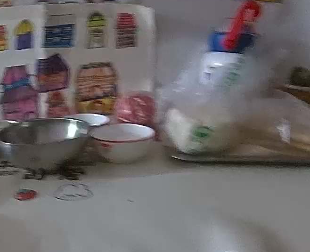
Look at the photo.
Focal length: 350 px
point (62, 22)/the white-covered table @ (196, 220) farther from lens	point (62, 22)
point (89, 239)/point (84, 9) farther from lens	point (84, 9)
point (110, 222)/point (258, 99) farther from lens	point (258, 99)
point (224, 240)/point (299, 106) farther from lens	point (299, 106)
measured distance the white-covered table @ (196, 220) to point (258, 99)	21.9 centimeters
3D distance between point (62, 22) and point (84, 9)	4.3 centimeters
